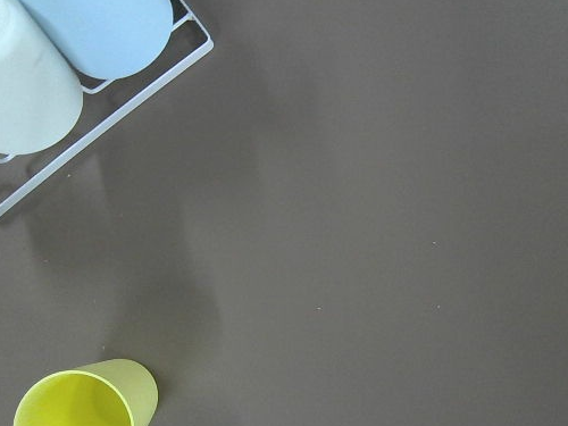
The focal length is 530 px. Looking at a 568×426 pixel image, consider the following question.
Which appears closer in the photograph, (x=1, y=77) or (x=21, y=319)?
(x=1, y=77)

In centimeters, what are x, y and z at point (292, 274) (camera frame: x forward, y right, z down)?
(40.2, 0.7, 4.7)

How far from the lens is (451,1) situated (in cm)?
40.7

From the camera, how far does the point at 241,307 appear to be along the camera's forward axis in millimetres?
403

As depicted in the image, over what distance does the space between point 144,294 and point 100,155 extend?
114 millimetres

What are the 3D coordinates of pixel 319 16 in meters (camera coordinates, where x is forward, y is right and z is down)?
(0.413, 0.028, -0.153)

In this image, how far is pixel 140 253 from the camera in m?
0.41

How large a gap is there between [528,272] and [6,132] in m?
0.37

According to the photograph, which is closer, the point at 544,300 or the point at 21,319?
the point at 544,300

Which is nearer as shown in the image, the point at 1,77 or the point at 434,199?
the point at 1,77

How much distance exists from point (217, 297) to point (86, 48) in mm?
196

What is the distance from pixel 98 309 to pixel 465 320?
28.0cm

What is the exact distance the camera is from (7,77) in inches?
11.05

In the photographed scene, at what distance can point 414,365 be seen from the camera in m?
0.39

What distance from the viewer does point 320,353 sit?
39.6cm

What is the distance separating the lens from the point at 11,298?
0.41 m

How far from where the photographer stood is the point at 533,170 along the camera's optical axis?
39.5 centimetres

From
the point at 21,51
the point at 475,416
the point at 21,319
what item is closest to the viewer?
the point at 21,51

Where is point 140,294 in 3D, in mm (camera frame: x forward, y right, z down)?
(408, -110, 63)

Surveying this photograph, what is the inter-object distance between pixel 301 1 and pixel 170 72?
0.379 ft

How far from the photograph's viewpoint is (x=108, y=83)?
0.42m

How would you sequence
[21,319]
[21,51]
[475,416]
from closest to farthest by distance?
[21,51], [475,416], [21,319]

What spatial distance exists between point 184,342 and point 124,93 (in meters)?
0.20
